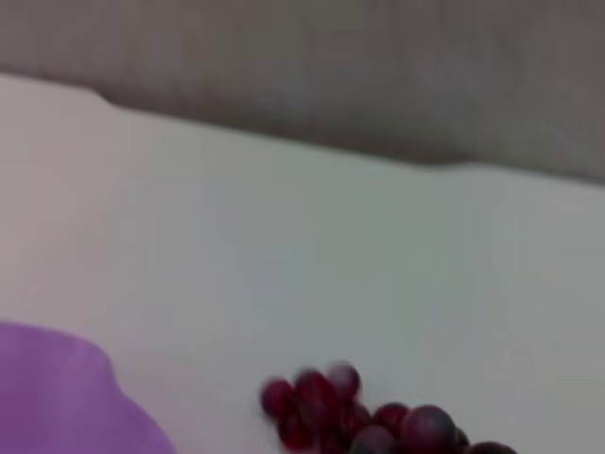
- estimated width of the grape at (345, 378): 1.5 centimetres.
